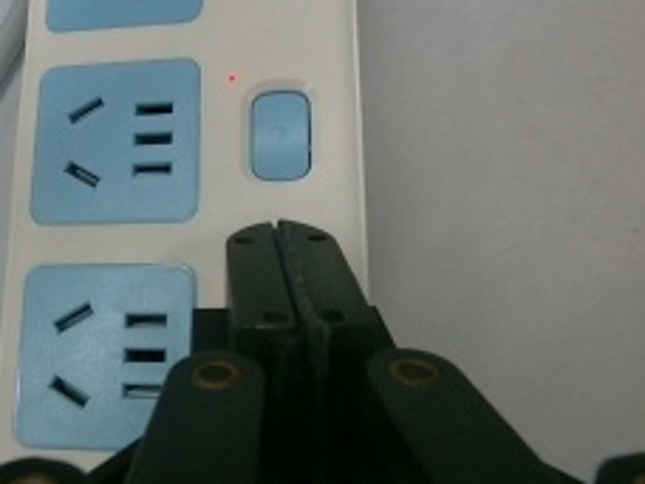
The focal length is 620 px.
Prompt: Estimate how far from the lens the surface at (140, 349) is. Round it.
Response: 11 centimetres.

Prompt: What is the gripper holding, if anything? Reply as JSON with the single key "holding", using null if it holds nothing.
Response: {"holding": null}

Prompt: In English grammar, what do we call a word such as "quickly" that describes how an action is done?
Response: It is called an adverb.

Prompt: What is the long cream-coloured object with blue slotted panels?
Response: It is a power strip.

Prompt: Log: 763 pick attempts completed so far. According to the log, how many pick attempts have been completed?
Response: 763 pick attempts

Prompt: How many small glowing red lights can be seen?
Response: Just one

